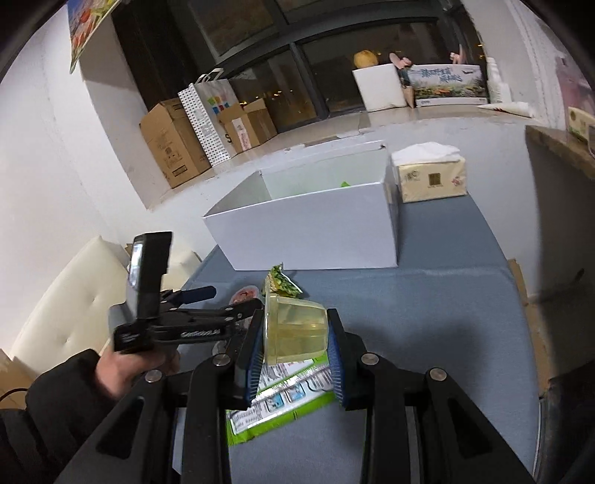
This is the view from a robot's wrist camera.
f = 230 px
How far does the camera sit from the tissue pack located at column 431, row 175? About 327 mm
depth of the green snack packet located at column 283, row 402 About 181 mm
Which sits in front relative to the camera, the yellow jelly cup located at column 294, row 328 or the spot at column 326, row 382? The yellow jelly cup located at column 294, row 328
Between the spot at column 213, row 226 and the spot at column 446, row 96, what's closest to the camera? The spot at column 213, row 226
